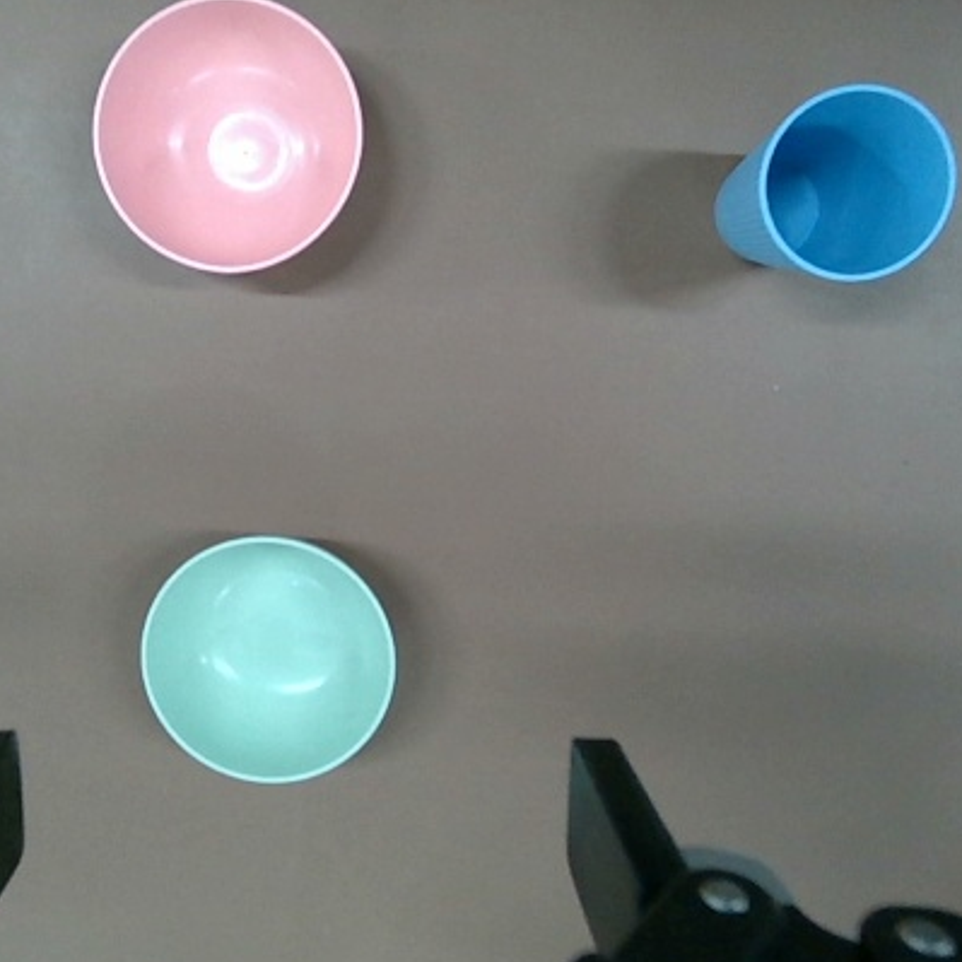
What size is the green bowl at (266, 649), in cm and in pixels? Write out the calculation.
Actual span ≈ 13.7 cm
Edges: (143, 659), (394, 659)
Span in pixels = 394 - 143 = 251 px
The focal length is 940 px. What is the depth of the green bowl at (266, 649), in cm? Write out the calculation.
Distance = focal length · actual span / span in pixels = 940 · 13.7 / 251 = 51.3 cm
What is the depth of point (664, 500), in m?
0.518
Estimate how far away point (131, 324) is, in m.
0.527
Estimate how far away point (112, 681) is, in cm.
55.2
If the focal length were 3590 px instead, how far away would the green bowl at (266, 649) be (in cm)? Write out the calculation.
Distance = focal length · actual span / span in pixels = 3590 · 13.7 / 251 = 195.9 cm
